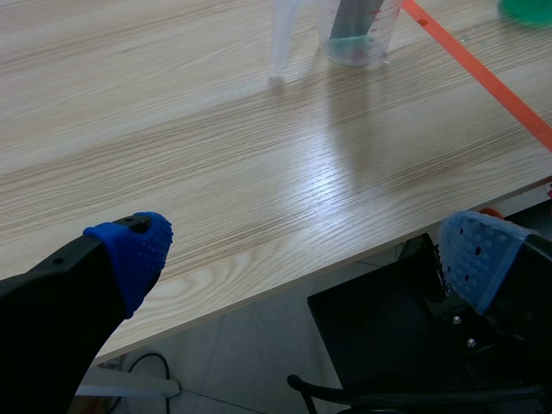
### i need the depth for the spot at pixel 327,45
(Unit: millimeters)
Estimated at 346 mm.

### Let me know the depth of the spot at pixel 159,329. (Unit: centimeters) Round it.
Close to 24 cm.

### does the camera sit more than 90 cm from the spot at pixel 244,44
Nope

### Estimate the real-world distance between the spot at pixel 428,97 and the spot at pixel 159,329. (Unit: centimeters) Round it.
32 cm or so.

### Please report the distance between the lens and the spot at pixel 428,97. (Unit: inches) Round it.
Roughly 13 in.

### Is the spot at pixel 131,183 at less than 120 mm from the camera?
Nope

